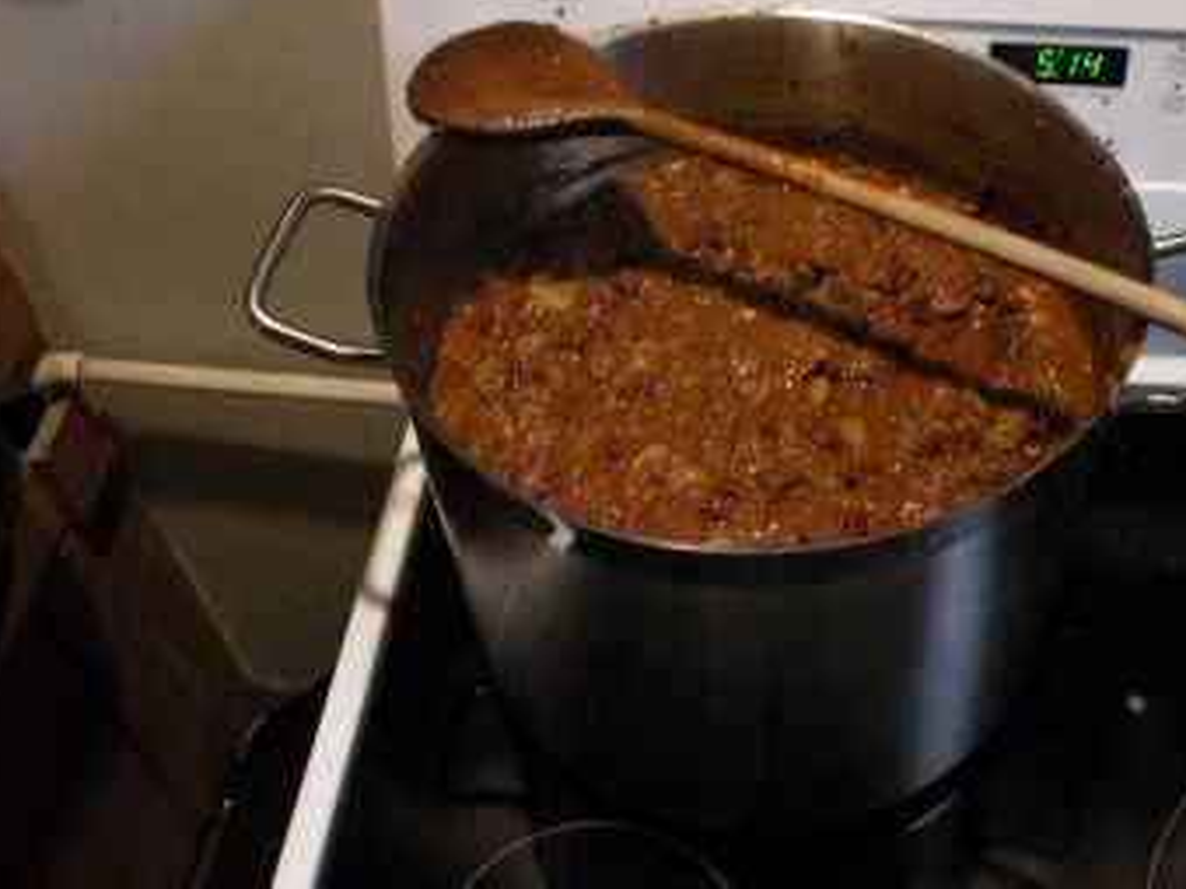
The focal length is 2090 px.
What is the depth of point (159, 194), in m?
1.308
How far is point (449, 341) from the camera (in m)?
0.985
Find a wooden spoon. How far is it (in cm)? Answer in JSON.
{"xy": [596, 96], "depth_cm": 90.3}
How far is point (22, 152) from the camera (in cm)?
129.0
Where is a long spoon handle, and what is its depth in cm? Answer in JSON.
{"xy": [1089, 285], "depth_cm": 80.6}
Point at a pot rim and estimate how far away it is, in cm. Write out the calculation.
Pixel: (806, 551)
Edge pixels: (428, 446), (1149, 278)
Apparent size = √((1149 - 428)² + (446 - 278)²) = 740 px
Real size ≈ 26.4 cm
Depth = focal length × real size / apparent size = 2090 × 26.4 / 740 = 74.6 cm
